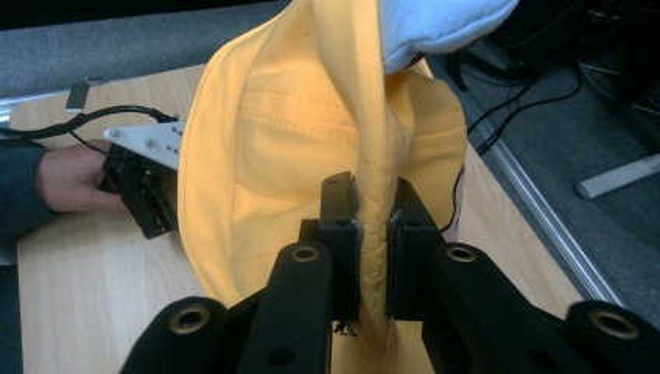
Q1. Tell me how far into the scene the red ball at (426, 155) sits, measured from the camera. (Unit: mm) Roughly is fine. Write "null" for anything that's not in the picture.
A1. null

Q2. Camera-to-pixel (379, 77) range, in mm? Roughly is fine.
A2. Approximately 83 mm

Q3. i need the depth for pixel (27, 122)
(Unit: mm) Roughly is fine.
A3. Approximately 448 mm

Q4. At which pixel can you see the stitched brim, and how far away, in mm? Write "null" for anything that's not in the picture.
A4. (371, 234), 85 mm

